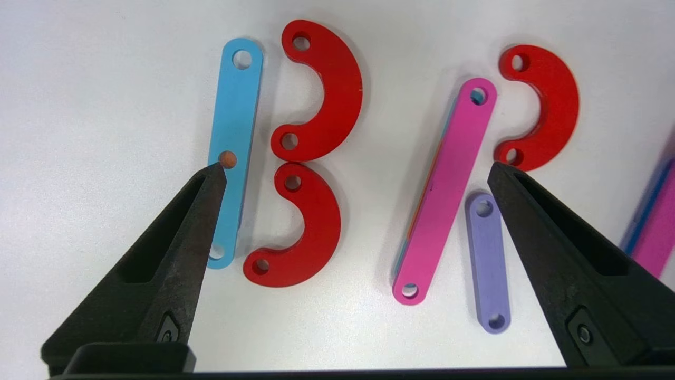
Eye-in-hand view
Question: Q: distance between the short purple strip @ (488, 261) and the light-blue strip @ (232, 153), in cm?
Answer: 15.7 cm or so.

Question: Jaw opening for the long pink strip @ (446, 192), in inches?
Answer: 0.8 in, roughly.

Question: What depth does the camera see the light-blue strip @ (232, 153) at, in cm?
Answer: Depth: 17.8 cm.

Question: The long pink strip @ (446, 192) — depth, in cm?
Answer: 18.6 cm, roughly.

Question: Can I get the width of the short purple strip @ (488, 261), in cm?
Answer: I'd estimate 2.0 cm.

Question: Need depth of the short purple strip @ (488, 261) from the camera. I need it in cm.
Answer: The camera is 19.7 cm from the short purple strip @ (488, 261).

